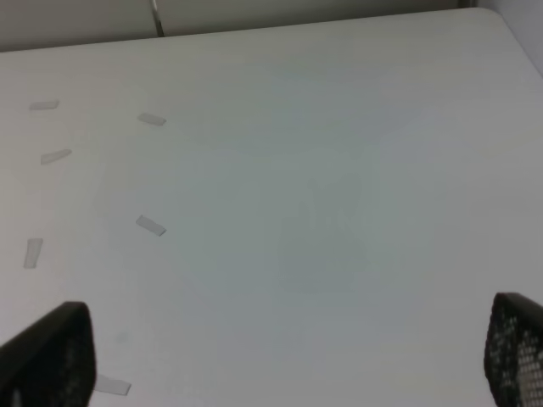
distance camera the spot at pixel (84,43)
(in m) Relative to the camera, the spot at pixel (84,43) sits at a depth of 0.668 meters.
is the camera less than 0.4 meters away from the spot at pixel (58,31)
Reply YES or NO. NO.
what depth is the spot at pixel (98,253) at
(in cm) The range from the camera to the spot at pixel (98,253) is 43.3 centimeters.
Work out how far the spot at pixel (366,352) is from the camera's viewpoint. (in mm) From the viewpoint of this photo, the spot at pixel (366,352) is 355 millimeters away.
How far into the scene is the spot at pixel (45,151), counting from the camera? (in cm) The spot at pixel (45,151) is at a depth of 52.4 centimeters.
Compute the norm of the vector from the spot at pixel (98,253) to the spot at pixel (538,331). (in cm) The distance of the spot at pixel (98,253) from the spot at pixel (538,331) is about 38.8 centimeters.
